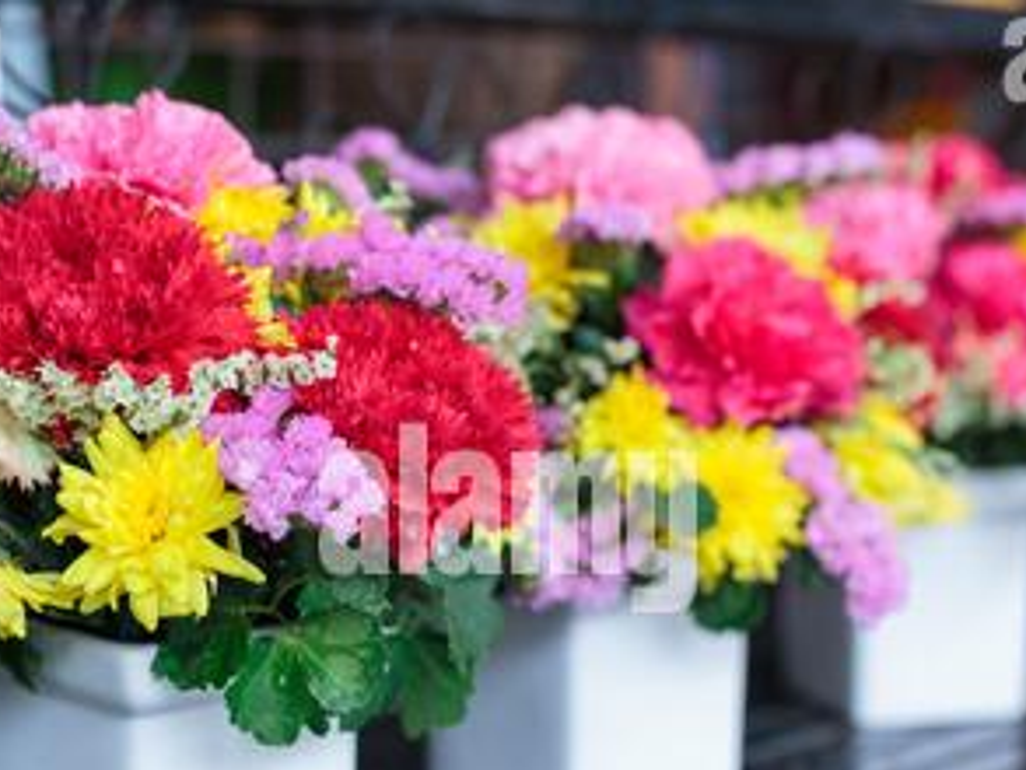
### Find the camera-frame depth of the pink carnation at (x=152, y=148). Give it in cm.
90

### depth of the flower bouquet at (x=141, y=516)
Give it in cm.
83

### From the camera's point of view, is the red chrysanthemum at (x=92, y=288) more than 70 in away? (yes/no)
no

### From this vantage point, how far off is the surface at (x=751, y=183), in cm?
111

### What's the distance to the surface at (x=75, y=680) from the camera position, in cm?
89

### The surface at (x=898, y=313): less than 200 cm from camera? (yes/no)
yes

